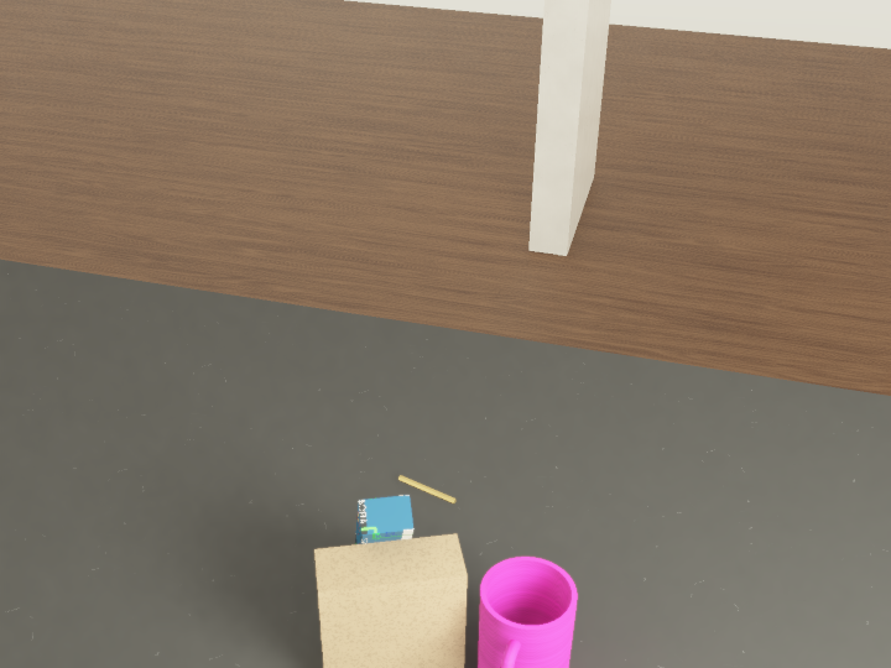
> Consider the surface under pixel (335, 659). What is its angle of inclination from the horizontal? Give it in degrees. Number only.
90
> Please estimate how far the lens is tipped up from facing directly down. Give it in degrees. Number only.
57
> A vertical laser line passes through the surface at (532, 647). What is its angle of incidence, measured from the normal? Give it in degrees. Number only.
90
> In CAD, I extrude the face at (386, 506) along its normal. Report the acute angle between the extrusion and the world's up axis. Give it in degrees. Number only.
31
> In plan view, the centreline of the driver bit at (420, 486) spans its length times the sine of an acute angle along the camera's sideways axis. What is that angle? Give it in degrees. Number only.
59
